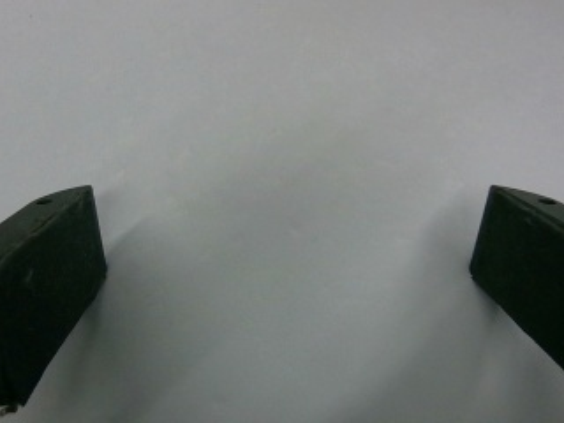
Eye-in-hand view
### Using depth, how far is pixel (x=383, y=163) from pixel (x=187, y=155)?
around 69 mm

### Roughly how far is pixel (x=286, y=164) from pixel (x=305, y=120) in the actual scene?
around 19 mm

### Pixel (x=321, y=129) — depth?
around 139 mm

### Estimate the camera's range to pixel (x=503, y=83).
around 149 mm

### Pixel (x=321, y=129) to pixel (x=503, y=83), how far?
around 72 mm

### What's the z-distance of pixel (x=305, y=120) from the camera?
around 140 mm

